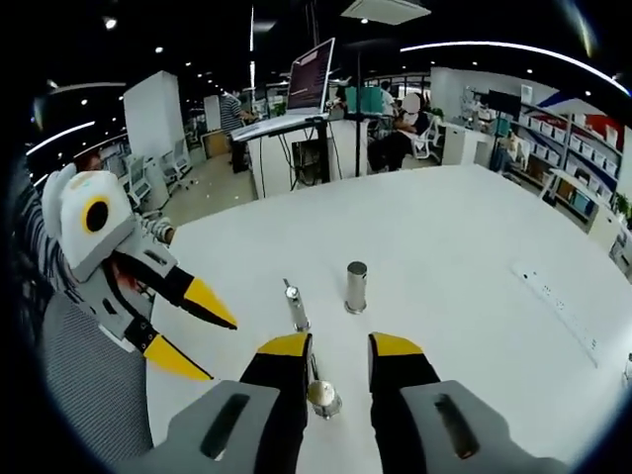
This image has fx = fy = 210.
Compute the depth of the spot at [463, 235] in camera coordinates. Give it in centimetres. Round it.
Its depth is about 32 cm.
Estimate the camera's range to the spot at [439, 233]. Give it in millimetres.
336 mm.
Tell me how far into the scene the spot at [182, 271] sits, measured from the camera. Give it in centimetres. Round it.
Maybe 14 cm.
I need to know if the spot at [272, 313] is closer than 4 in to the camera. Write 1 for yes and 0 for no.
0
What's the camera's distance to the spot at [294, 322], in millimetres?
Maybe 229 mm.
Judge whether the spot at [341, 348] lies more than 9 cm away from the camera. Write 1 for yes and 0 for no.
1
